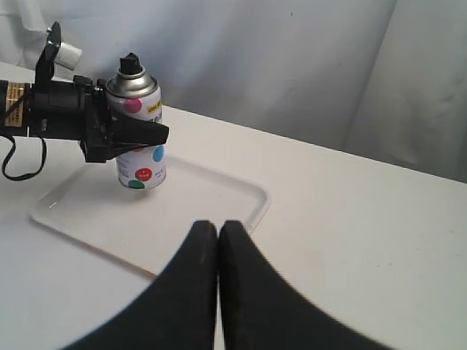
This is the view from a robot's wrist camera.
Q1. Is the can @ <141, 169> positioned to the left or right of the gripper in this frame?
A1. left

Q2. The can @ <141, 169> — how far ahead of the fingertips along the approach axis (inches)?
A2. 14.4

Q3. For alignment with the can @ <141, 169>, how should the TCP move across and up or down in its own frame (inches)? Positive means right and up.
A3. [-3.1, -4.6]

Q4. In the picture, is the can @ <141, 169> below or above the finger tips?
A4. above

